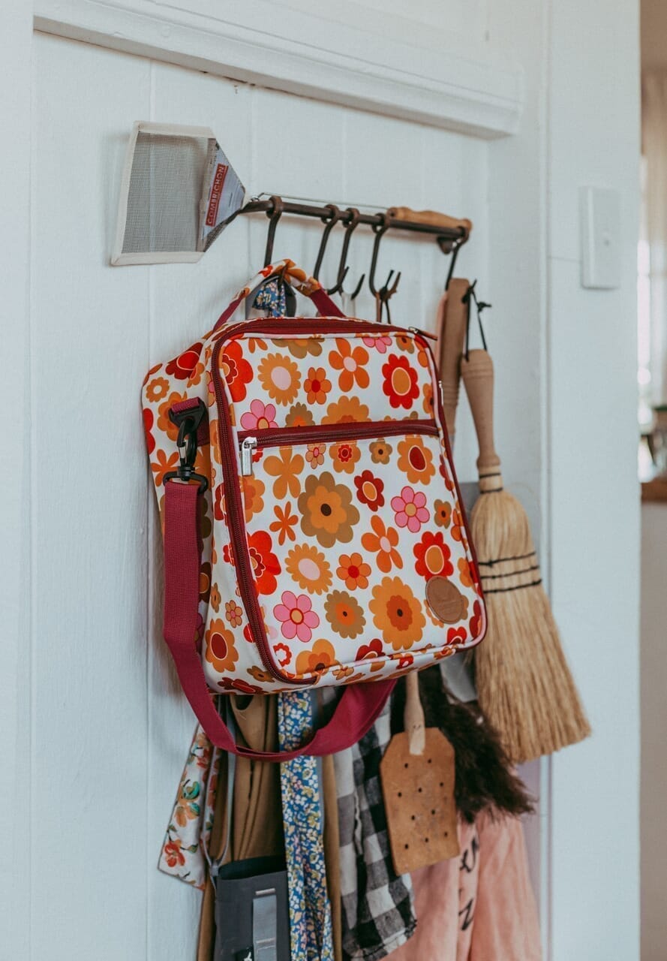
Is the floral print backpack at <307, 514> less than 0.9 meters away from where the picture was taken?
Nope.

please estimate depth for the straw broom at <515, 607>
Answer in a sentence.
The distance from the camera to the straw broom at <515, 607> is 1.51 meters.

